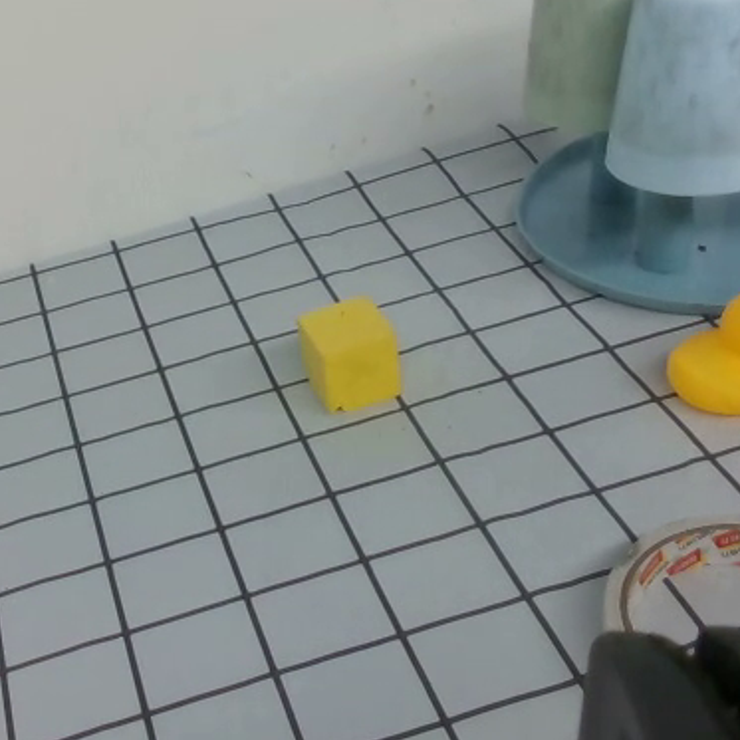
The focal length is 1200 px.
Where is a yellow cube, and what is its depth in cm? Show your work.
Position in the image: (348, 338)
Opposite edges: (335, 305), (366, 405)
Apparent span = √((366 − 335)² + (405 − 305)²) = 105 px
True span ≈ 4.8 cm
Distance = focal length × true span ÷ apparent span = 1200 × 4.8 ÷ 105 = 54.9 cm
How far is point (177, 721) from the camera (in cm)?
42.9
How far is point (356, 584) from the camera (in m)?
0.47
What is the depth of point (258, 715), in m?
0.43
